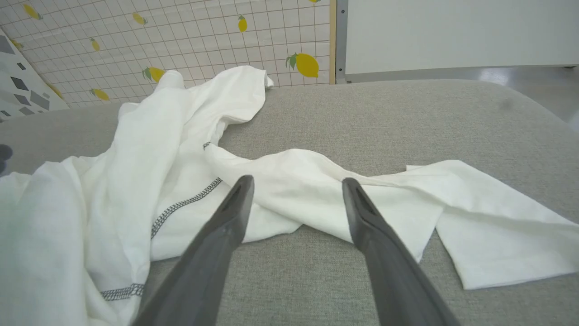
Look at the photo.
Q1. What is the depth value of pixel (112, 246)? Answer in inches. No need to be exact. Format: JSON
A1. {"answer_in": 7}

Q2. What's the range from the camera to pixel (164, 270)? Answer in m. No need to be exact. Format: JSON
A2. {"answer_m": 0.17}

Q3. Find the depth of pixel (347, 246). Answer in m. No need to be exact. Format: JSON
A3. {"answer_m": 0.16}

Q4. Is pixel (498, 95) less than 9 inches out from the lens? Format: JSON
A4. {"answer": false}

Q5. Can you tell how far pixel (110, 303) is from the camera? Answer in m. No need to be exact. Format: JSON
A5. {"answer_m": 0.15}

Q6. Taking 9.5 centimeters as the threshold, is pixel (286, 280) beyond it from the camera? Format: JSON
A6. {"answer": true}

